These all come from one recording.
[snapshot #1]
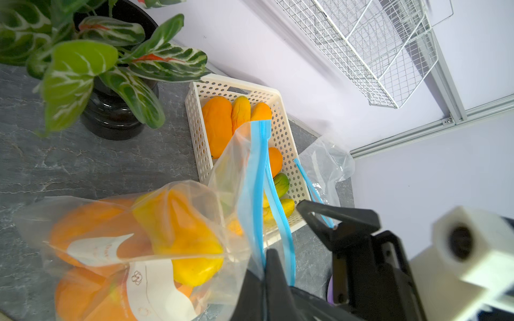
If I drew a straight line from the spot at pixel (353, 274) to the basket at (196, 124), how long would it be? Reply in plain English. The 3D distance between the spot at pixel (353, 274) and the basket at (196, 124) comes to 33.5 cm.
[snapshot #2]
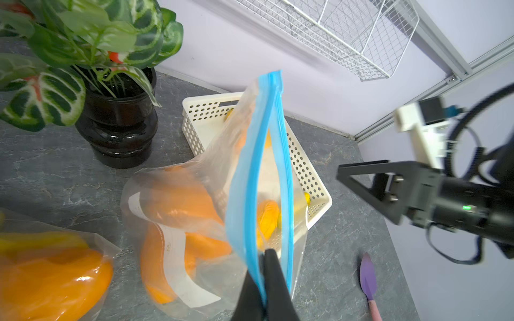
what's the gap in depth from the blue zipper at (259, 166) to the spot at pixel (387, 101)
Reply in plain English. Compared with the blue zipper at (259, 166), the spot at pixel (387, 101) is farther from the lens by 64.4 cm.
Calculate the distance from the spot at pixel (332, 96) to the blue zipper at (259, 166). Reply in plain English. From the spot at pixel (332, 96) to the blue zipper at (259, 166) it is 67.9 cm.
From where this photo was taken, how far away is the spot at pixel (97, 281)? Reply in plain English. Seen from the camera, the spot at pixel (97, 281) lies at a depth of 20.0 cm.
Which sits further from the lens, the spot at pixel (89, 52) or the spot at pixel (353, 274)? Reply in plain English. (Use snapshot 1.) Between the spot at pixel (353, 274) and the spot at pixel (89, 52), the greater distance from the camera belongs to the spot at pixel (353, 274).
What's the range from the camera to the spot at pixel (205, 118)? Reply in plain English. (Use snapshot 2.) The camera sees the spot at pixel (205, 118) at a depth of 44.7 cm.
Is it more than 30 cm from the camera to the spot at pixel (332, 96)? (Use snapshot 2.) yes
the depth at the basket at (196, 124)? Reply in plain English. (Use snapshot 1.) The picture puts the basket at (196, 124) at a depth of 36.6 cm.
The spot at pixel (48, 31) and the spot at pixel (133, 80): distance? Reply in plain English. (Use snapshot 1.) The 3D distance between the spot at pixel (48, 31) and the spot at pixel (133, 80) comes to 4.7 cm.
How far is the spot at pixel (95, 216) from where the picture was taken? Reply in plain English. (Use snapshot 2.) The picture puts the spot at pixel (95, 216) at a depth of 28.9 cm.
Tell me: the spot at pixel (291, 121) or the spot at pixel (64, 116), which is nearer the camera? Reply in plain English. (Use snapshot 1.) The spot at pixel (291, 121) and the spot at pixel (64, 116) differ in depth, and the closer of them is the spot at pixel (64, 116).
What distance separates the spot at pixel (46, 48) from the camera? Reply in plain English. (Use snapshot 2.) The camera's distance to the spot at pixel (46, 48) comes out to 12.5 cm.
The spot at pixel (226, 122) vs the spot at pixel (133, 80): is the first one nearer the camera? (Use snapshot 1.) no
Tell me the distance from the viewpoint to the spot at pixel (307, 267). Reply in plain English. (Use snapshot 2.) The camera sees the spot at pixel (307, 267) at a depth of 44.1 cm.
